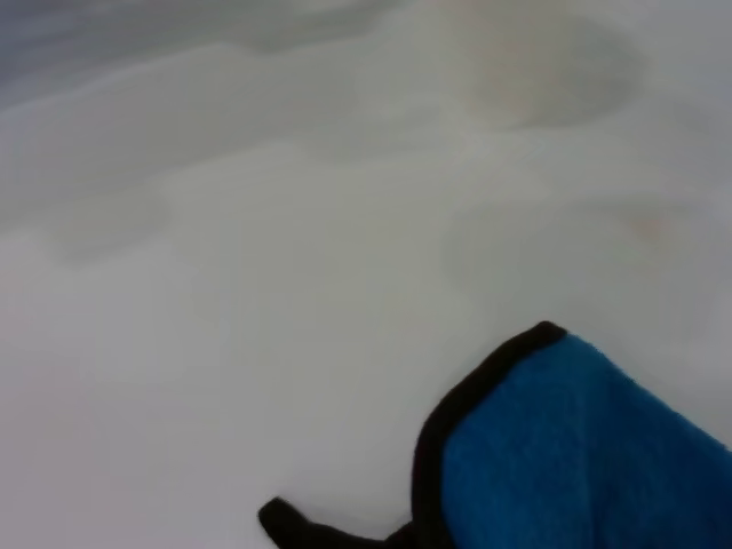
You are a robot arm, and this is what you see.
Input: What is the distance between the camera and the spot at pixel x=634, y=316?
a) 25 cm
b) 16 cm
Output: a
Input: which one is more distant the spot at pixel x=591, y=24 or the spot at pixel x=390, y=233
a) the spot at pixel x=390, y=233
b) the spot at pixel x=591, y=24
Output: b
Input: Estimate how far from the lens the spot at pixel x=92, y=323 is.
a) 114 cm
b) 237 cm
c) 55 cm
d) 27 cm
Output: d
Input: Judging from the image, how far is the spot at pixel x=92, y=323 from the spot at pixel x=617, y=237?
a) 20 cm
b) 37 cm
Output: a
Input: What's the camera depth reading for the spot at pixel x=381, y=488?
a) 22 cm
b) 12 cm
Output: a
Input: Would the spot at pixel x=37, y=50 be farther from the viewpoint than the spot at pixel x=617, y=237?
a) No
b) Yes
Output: b
